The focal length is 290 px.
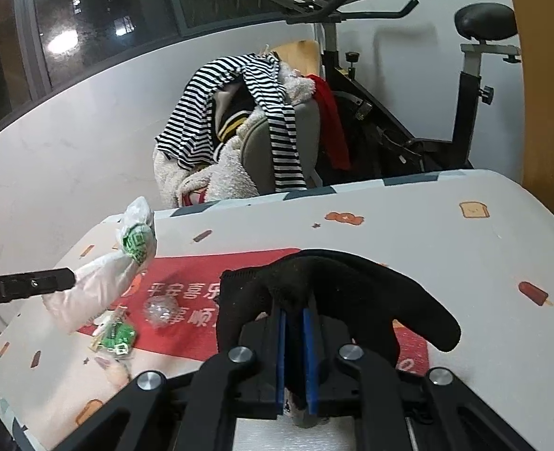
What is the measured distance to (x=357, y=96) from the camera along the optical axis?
0.990 meters

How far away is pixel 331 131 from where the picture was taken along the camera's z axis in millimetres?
883

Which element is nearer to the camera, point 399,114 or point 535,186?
point 535,186

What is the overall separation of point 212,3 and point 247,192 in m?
1.251

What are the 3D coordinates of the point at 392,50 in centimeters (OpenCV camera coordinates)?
(48.8, -76.0, 101.7)

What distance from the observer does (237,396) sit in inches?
2.63

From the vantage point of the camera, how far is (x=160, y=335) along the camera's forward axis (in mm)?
304

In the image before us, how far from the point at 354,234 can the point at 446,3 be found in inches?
39.80

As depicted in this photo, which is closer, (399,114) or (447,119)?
(447,119)

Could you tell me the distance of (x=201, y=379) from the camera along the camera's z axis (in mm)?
68

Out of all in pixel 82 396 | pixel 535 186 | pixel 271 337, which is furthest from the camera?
pixel 535 186

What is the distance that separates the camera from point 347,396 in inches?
2.50

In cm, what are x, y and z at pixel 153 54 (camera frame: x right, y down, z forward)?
(-52.6, -71.2, 98.0)

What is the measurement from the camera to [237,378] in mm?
71

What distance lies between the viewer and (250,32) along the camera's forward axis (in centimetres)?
115.8

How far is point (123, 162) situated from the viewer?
3.470 ft

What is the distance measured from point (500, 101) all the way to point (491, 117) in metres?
0.076

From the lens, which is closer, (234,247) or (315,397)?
(315,397)

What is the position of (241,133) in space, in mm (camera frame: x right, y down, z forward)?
(-90, -227, 693)

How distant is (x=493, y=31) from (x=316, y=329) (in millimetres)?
813

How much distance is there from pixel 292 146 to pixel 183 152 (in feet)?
1.273

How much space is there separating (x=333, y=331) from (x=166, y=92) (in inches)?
48.45

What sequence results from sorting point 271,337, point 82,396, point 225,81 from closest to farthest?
point 271,337, point 82,396, point 225,81
